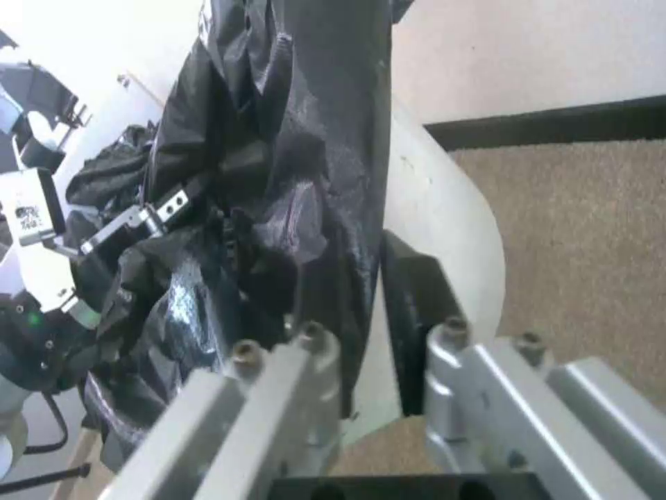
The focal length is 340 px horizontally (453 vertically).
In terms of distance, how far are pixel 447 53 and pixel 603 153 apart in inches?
10.49

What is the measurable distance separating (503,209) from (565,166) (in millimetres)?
103

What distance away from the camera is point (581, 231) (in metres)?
0.49

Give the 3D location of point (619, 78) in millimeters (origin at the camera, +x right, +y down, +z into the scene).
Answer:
(401, -178, 467)

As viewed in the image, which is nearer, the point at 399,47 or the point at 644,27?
the point at 644,27

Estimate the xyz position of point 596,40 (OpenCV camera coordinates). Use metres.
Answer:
(0.353, -0.209, 0.448)

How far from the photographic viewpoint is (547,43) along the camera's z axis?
479mm

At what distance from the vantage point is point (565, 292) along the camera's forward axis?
47.5 cm

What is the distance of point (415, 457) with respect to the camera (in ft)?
1.66

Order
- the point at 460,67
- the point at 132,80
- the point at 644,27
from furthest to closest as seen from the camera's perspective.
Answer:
the point at 132,80 → the point at 460,67 → the point at 644,27

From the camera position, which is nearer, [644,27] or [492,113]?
[644,27]

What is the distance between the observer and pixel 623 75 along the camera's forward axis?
463mm

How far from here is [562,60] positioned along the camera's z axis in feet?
1.59

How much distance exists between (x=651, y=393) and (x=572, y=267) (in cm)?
14.3

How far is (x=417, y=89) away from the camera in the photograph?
64.3 centimetres

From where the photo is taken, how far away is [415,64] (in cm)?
60.7

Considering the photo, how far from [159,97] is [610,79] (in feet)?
3.07

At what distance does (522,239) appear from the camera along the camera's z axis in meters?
0.55

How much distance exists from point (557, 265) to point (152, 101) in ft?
2.99

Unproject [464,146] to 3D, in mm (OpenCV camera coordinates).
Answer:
(265, -154, 678)

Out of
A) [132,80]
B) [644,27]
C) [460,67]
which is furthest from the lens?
[132,80]

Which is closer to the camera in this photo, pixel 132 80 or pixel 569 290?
pixel 569 290

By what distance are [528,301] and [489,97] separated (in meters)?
0.27
